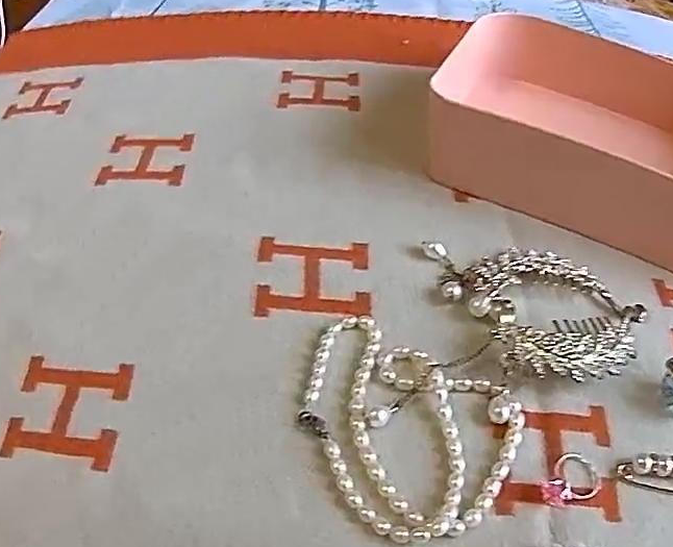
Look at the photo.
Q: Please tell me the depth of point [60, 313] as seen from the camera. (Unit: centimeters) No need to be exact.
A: About 24 cm.
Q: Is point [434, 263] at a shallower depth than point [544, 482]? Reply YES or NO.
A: NO.
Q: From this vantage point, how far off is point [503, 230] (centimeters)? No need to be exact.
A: About 28 cm.
